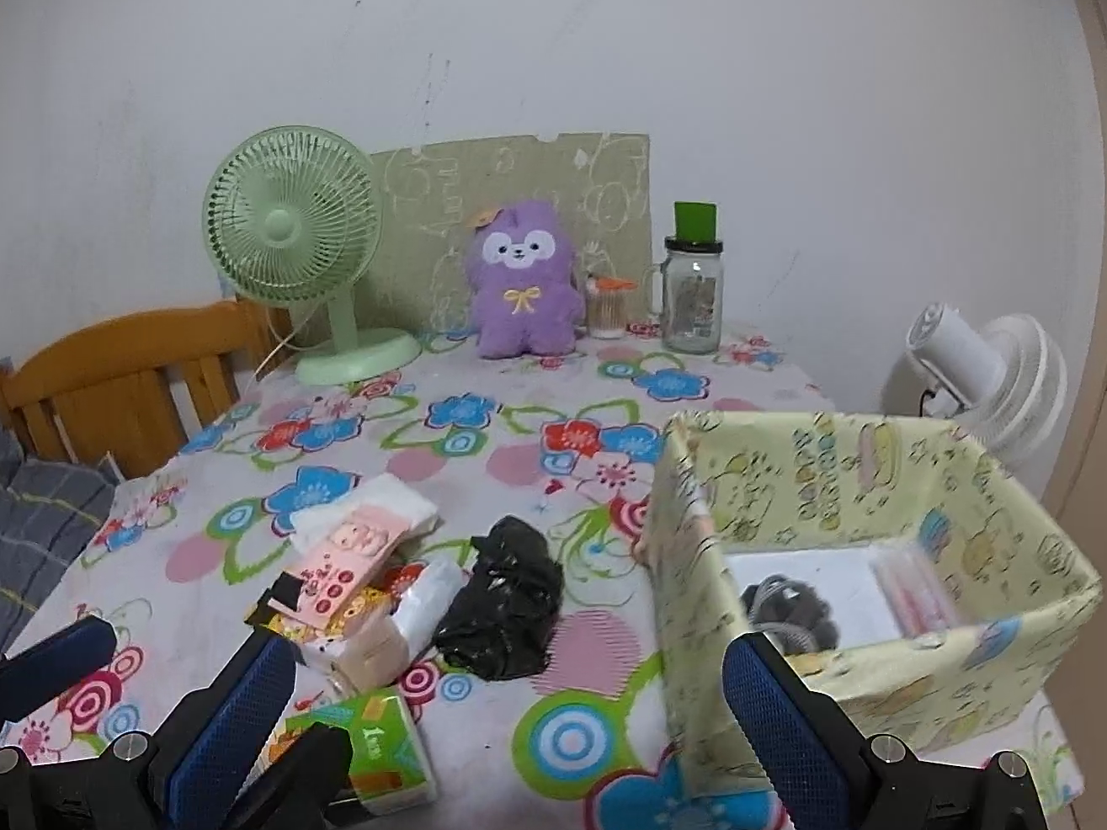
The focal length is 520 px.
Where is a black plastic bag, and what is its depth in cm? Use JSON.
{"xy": [504, 598], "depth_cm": 24.5}
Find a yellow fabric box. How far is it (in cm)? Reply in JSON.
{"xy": [875, 493], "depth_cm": 24.6}
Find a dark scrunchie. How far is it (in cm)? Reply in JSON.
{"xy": [790, 603], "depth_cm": 20.8}
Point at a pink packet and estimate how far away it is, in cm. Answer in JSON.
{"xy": [344, 561], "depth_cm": 27.5}
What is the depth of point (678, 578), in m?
0.19
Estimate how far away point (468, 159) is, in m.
0.61
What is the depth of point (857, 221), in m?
0.58
